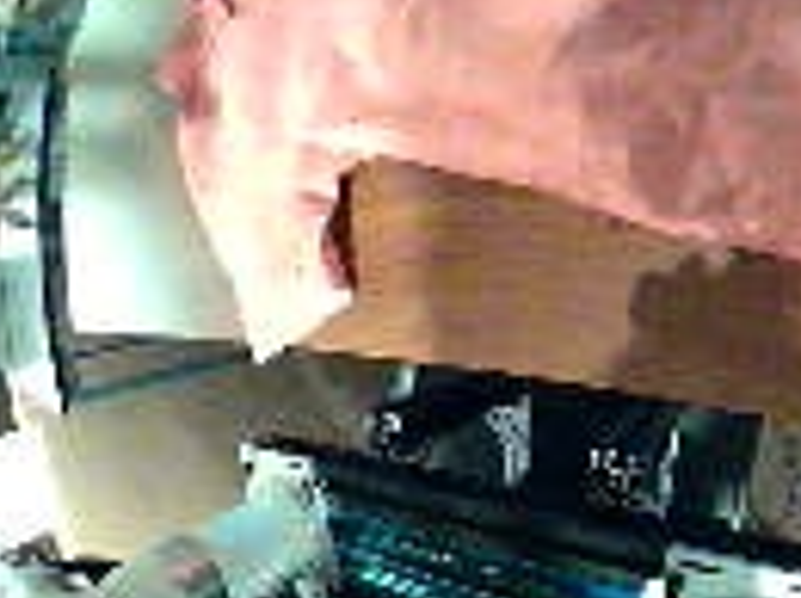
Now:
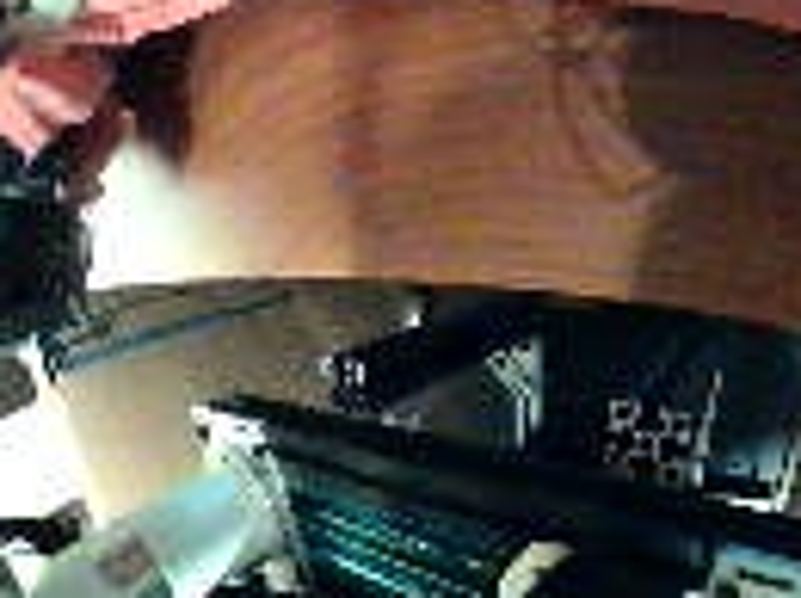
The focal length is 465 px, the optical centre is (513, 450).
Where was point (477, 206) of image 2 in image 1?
[516, 327]
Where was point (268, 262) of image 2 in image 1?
[353, 341]
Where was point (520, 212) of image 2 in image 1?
[542, 333]
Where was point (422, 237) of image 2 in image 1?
[477, 341]
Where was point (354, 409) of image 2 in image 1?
[390, 452]
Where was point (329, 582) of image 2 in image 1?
[356, 596]
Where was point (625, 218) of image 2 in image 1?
[603, 342]
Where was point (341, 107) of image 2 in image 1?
[424, 247]
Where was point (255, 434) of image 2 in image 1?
[306, 471]
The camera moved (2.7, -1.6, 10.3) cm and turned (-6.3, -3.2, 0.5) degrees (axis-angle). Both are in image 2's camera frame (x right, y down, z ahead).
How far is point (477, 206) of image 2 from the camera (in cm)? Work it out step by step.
Match in image 1: (516, 327)
Lens distortion: too large to triangulate
Estimated depth ≈ 14.7 cm
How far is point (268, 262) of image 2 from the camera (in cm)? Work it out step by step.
Match in image 1: (353, 341)
Lens distortion: too large to triangulate
Estimated depth ≈ 20.8 cm
